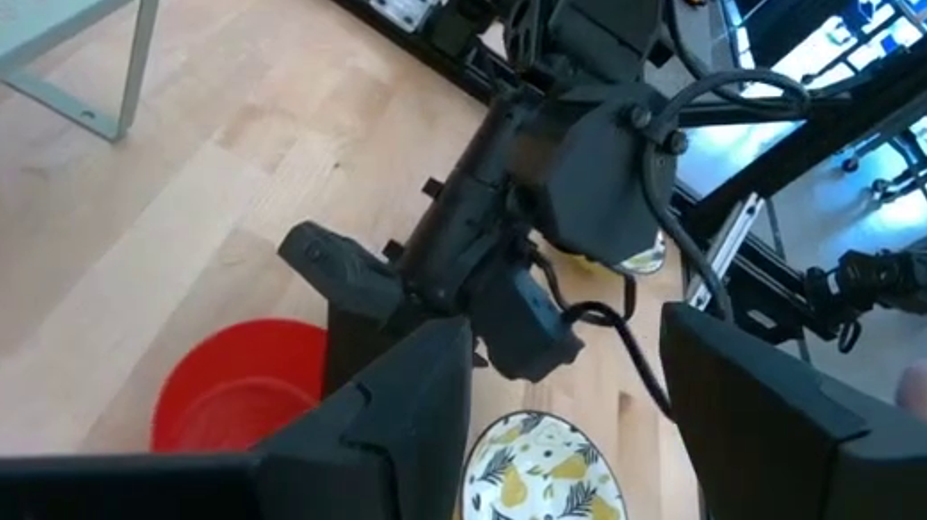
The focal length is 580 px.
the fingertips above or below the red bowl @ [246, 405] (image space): Above
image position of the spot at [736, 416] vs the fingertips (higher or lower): Lower
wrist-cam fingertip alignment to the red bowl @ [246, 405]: Left 14.9 cm / down 13.9 cm
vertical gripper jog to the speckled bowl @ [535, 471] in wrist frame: Down 22.4 cm
